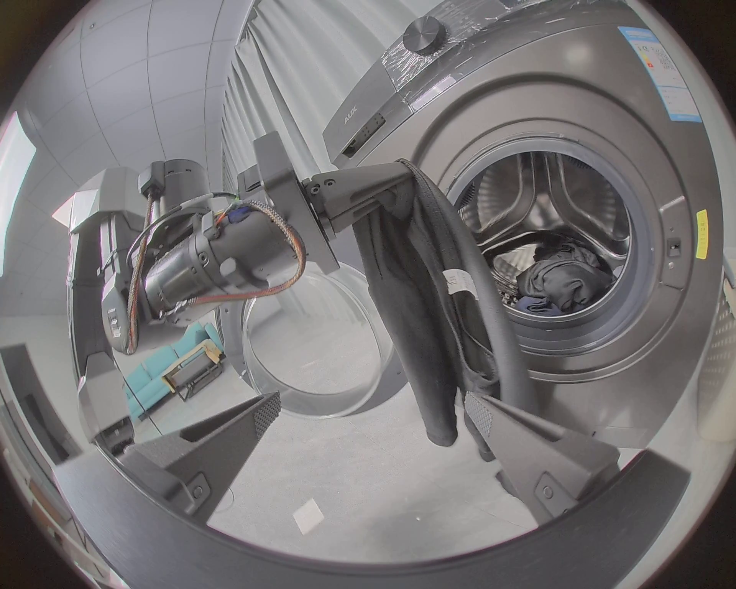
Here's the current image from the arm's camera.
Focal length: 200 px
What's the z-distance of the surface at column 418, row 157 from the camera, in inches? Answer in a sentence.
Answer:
In camera coordinates, the surface at column 418, row 157 has a depth of 10.2 inches.
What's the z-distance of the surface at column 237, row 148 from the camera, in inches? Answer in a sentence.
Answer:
In camera coordinates, the surface at column 237, row 148 has a depth of 58.6 inches.
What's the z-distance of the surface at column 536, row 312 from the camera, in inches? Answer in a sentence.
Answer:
In camera coordinates, the surface at column 536, row 312 has a depth of 12.8 inches.
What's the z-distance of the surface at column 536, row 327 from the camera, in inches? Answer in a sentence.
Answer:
In camera coordinates, the surface at column 536, row 327 has a depth of 11.9 inches.
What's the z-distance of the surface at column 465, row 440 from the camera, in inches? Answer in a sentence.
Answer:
In camera coordinates, the surface at column 465, row 440 has a depth of 17.4 inches.
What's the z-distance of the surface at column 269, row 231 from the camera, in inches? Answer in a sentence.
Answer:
In camera coordinates, the surface at column 269, row 231 has a depth of 4.6 inches.
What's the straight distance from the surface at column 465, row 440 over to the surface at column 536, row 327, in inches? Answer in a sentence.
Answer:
The distance from the surface at column 465, row 440 to the surface at column 536, row 327 is 14.7 inches.
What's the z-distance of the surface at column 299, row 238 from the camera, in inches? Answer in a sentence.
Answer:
The depth of the surface at column 299, row 238 is 4.7 inches.
